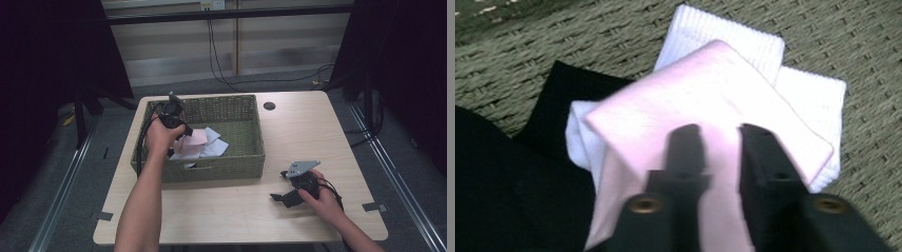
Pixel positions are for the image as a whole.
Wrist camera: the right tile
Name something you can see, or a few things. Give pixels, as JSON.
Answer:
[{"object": "folded pale pink sock", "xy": [707, 108]}]

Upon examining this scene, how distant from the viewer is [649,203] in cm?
7.3

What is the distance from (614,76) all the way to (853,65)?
0.161 metres

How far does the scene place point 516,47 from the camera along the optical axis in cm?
19.0

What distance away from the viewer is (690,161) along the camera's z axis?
0.088 meters

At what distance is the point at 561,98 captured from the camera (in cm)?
17.8

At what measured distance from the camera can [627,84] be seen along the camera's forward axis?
0.192m

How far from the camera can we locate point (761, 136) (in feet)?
0.331

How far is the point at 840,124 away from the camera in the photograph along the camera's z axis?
0.678 feet

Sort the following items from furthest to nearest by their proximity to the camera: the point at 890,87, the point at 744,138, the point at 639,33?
the point at 890,87 → the point at 639,33 → the point at 744,138

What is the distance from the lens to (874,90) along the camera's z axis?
0.742ft

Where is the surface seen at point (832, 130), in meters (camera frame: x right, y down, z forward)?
(0.096, 0.003, 0.204)

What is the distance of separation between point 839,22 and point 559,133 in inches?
7.91

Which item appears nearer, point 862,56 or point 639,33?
point 639,33

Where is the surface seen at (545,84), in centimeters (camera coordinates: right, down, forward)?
(-7.0, -2.2, 17.8)

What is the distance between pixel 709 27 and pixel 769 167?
0.138 m

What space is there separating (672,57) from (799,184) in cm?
13.5

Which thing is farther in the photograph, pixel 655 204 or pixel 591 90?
pixel 591 90
